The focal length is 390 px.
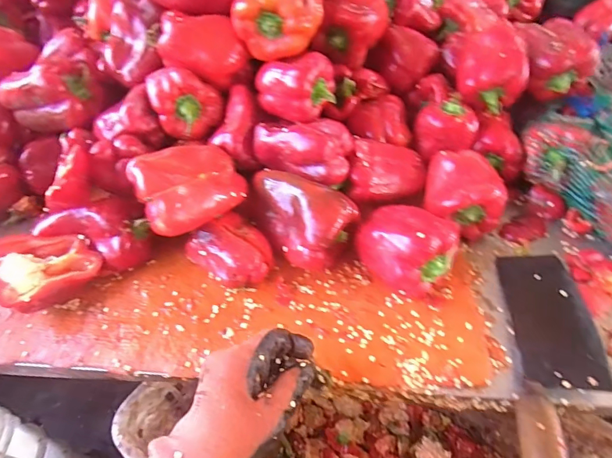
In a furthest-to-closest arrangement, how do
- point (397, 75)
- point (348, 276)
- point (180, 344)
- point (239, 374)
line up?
point (397, 75) > point (348, 276) > point (180, 344) > point (239, 374)

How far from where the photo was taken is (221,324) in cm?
38.9

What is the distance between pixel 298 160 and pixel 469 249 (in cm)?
22.2

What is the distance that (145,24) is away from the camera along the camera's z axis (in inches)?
19.37

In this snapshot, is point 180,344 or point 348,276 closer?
point 180,344

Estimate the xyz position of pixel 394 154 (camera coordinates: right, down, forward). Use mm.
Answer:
(103, -88, 461)

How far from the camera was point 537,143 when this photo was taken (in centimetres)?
46.7

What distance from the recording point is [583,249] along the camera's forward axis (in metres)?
0.44

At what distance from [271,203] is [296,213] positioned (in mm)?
37

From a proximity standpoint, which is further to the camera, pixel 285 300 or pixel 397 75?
pixel 397 75

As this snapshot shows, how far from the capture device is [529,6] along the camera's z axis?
0.77 metres

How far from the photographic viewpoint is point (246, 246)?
39.2cm

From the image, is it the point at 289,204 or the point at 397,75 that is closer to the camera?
the point at 289,204

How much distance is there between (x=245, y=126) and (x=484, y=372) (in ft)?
1.16

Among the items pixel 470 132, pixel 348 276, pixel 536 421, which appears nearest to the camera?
pixel 536 421

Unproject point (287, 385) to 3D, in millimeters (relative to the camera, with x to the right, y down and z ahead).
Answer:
(-14, 115, 290)

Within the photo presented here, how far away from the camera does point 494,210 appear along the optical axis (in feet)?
1.40

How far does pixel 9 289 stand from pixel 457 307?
440 mm

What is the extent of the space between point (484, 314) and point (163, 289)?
0.33 m

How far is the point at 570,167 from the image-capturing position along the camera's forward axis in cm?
44.9

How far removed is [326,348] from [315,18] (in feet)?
1.17

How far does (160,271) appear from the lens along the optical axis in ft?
1.44

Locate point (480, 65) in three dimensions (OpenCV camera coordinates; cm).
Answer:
(21.2, -19.9, 47.9)
